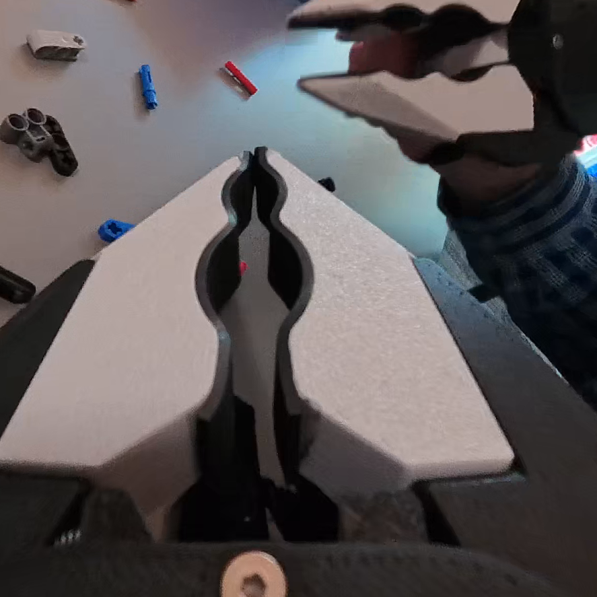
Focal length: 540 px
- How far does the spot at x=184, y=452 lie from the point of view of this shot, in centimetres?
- Somewhere near 7.3 cm.
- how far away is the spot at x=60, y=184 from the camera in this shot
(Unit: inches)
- I'd estimate 7.0 in.
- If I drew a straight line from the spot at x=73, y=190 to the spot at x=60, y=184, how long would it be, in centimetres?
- approx 0.5 cm
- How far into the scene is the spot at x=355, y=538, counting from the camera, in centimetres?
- The depth is 6.7 cm.
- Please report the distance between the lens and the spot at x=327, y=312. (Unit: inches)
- Looks like 3.4 in.
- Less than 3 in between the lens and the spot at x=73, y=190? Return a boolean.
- false
